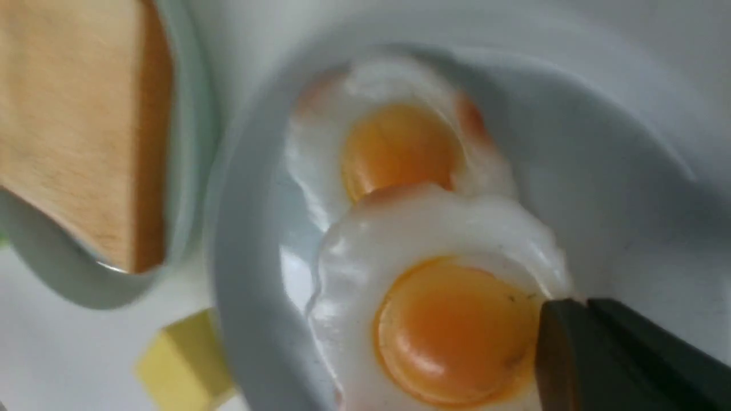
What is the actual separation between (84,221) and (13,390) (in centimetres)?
20.6

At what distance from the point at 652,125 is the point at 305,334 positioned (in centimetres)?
14.8

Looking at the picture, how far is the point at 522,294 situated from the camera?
117 mm

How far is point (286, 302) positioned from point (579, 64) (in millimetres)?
142

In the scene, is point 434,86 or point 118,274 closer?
point 434,86

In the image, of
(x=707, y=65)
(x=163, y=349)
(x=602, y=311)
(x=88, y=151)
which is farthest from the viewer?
(x=88, y=151)

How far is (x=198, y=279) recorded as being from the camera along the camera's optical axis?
246mm

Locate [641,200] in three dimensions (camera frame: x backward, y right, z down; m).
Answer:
(-0.145, 0.074, -0.004)

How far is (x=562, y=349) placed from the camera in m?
0.093

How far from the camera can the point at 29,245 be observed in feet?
0.931

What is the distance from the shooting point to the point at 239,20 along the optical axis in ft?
0.669

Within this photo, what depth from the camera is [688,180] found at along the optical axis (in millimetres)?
137

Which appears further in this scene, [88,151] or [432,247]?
[88,151]

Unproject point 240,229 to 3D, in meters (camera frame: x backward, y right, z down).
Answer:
(-0.205, -0.054, 0.006)

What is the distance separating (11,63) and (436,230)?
0.778 ft

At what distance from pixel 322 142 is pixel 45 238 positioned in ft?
0.646

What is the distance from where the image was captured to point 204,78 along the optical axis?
0.207 metres

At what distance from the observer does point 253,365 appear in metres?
0.214

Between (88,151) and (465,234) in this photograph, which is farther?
(88,151)

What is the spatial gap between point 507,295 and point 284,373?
133mm

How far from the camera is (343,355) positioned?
0.129m

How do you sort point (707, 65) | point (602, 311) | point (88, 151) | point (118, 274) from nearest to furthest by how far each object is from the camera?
point (602, 311) < point (707, 65) < point (88, 151) < point (118, 274)

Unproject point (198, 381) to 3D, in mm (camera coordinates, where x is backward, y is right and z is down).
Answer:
(-202, -69, 65)
